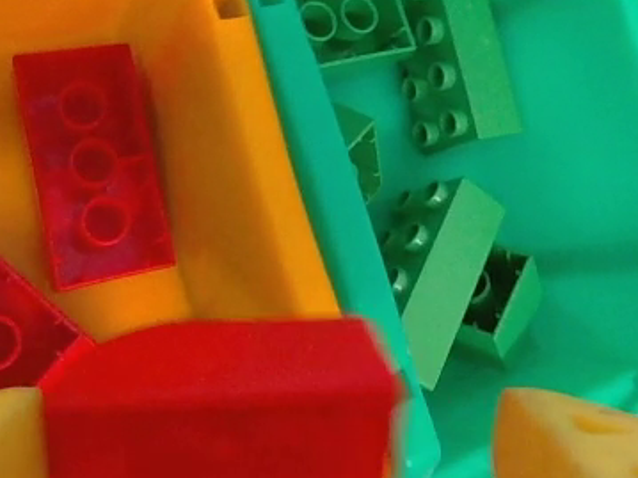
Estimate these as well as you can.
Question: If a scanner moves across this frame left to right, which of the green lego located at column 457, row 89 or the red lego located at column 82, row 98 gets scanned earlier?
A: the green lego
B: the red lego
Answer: B

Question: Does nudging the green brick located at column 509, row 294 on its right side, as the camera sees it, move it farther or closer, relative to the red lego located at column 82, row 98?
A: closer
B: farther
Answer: A

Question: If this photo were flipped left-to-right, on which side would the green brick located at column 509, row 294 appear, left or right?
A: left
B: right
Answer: A

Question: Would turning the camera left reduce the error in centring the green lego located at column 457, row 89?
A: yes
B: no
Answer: B

